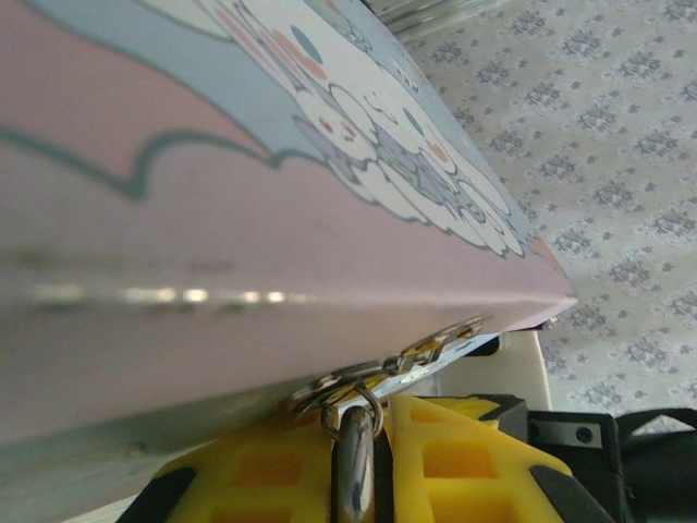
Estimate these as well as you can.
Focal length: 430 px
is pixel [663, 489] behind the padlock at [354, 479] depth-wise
yes
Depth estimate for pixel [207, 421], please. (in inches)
2.5 in
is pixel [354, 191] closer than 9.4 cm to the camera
yes
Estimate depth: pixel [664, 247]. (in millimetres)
595 mm
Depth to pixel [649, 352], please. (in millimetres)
601 mm
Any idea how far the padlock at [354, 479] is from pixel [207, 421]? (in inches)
0.9 in
